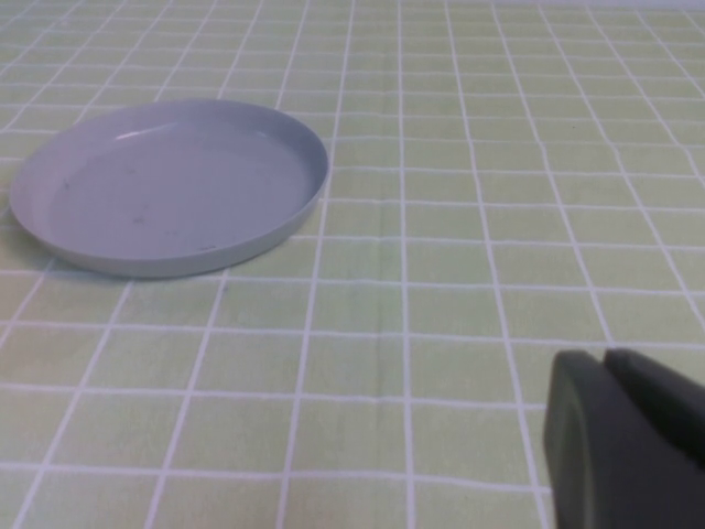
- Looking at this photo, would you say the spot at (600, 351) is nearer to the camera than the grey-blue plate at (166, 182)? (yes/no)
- yes
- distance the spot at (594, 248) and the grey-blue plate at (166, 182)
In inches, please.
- Best guess: 10.4 in.
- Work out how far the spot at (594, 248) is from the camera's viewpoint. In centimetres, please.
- Close to 38.5 cm.
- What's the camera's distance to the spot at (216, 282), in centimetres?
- About 35.3 cm from the camera.
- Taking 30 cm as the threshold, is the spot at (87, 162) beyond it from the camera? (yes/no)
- yes
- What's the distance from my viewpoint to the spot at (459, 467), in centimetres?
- That's 27.0 cm.
